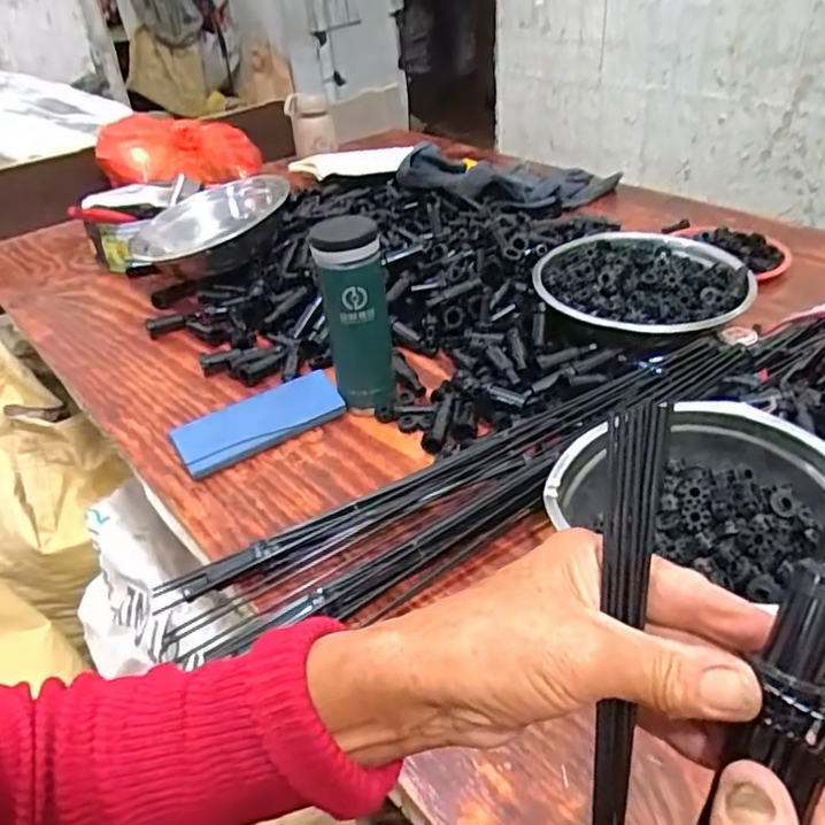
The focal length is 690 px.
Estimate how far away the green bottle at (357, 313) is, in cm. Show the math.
Opposite edges: (340, 216), (372, 411)
Physical size ≈ 18.5 cm
Size in pixels = sqrt((372 - 340)^2 + (411 - 216)^2) = 198 px
Depth = focal length * physical size / size in pixels = 690 * 18.5 / 198 = 64.5 cm
